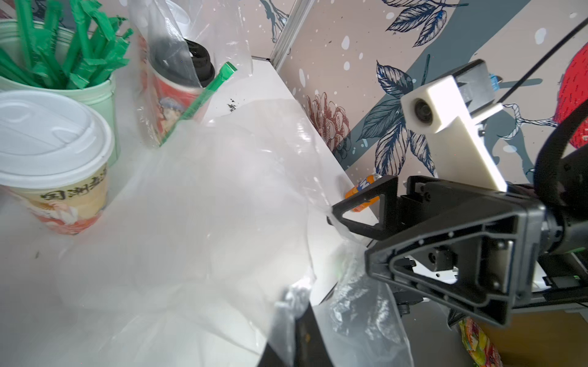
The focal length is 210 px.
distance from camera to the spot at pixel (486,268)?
11.8 centimeters
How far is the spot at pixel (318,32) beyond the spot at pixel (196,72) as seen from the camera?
40.6 centimeters
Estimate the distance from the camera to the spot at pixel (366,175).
71.2 centimeters
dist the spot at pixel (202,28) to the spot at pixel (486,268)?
43.6 centimeters
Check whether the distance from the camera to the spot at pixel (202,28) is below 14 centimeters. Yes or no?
no
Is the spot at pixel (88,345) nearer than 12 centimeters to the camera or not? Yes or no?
no
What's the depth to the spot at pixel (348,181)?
68.5 centimeters
